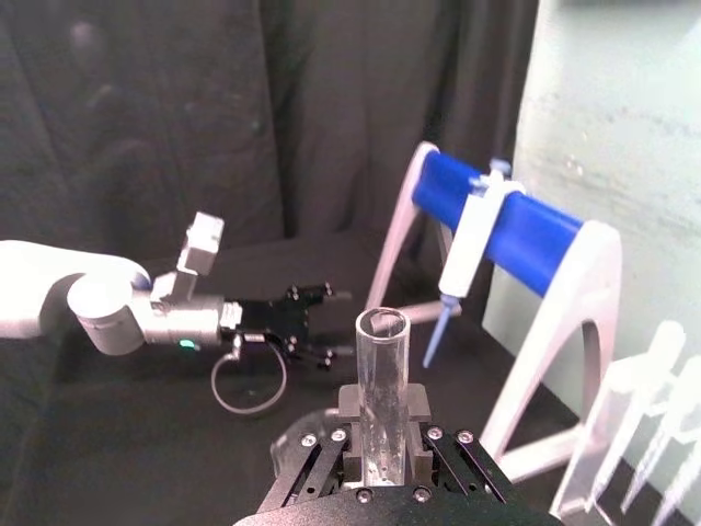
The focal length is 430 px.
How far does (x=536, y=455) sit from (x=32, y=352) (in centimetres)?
98.6

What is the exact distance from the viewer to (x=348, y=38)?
764 mm

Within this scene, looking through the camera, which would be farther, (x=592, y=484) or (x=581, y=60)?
(x=581, y=60)

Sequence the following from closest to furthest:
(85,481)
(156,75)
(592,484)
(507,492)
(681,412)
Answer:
(507,492) < (681,412) < (592,484) < (85,481) < (156,75)

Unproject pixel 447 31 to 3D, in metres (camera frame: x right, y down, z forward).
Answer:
(0.181, -0.432, 0.793)

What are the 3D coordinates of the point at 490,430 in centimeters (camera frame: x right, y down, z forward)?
(13.3, 15.7, 40.6)

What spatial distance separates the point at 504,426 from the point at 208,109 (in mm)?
670

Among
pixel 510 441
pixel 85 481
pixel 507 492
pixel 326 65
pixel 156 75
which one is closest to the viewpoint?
pixel 507 492

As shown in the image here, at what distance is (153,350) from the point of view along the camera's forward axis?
60.4 cm

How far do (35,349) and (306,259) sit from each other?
0.615m

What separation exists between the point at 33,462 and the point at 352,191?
683mm

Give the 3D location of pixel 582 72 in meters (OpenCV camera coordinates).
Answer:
(0.401, -0.330, 0.736)

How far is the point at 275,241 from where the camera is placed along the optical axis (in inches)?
35.84

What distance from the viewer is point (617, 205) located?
72.1 cm

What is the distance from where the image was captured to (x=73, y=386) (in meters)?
0.541

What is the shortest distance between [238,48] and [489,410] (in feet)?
2.199

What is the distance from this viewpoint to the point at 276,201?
0.866 metres

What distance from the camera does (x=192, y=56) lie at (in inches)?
27.57

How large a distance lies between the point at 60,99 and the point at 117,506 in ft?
2.020

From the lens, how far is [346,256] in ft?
2.819

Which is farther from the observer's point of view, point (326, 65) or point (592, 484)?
point (326, 65)

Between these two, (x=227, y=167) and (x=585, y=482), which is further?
(x=227, y=167)

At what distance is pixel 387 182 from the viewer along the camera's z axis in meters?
0.923
